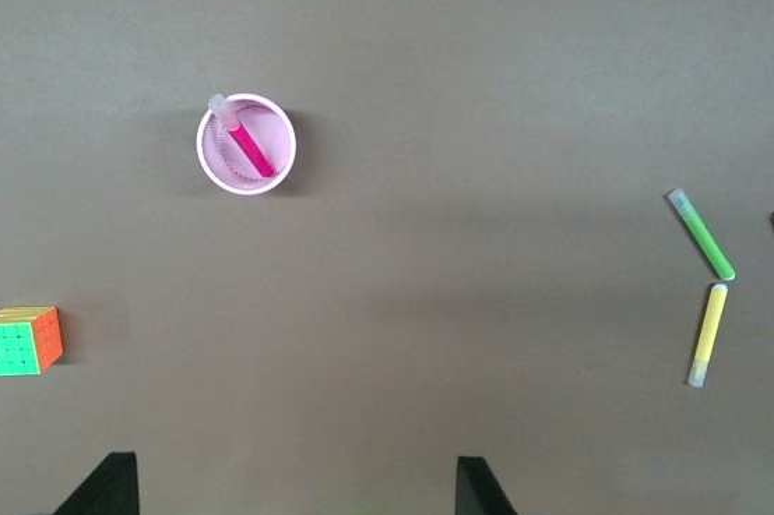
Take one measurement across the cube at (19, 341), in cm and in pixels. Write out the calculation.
Actual size ≈ 7.9 cm
Edge pixels: (16, 307), (23, 376)
Apparent size = √((23 - 16)² + (376 - 307)²) = 69 px
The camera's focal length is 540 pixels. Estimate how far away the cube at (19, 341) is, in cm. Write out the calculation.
Depth = focal length × actual size / apparent size = 540 × 7.9 / 69 = 61.8 cm
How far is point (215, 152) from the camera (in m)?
0.54
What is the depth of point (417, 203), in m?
0.61
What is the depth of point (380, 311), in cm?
64.1
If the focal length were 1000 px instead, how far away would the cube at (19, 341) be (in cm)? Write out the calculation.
Depth = focal length × actual size / apparent size = 1000 × 7.9 / 69 = 114.5 cm
